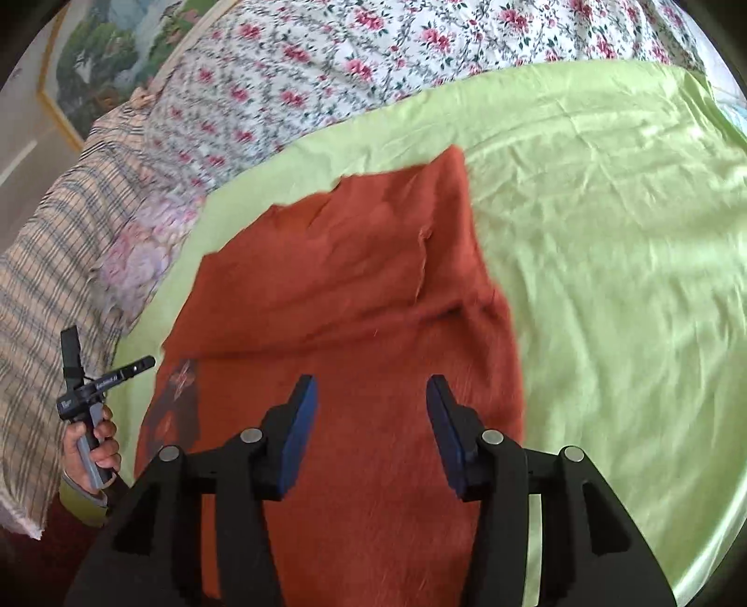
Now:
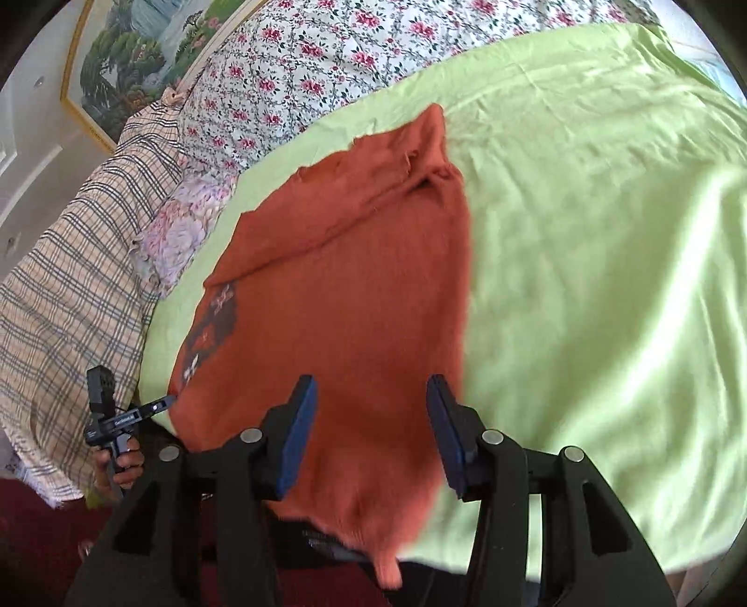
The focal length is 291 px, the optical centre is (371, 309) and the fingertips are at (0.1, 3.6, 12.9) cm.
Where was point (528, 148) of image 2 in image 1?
[598, 267]
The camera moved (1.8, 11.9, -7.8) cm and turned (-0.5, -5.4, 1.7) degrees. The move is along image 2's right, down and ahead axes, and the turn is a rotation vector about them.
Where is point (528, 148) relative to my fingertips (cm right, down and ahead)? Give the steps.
In image 1: (598, 267)
Lens distortion: noticeable, but triangulation still works here
Without the rotation = (598, 267) rotated by (0.5, 5.4, -1.7) degrees = (645, 253)
Shift in x = 645 − 528 = 117 px
Pixels from centre = 645 − 371 = 274 px
Depth = (focal length × move right − pixels from centre × move ahead) / shift = (291 × 1.8 − 274 × (-7.8)) / 117 = (523.8 − (-2137.2)) / 117 = 2661 / 117 = 22.7 cm
Right of the camera ≈ 15.8 cm
Down from the camera ≈ -16.3 cm
Offset = (right, down, depth) − fingertips = (15.8, -16.3, 22.7) − (0.1, 3.6, 12.9) = (15.7, -19.9, 9.8) cm
Would the fingertips close on that exact spot? no
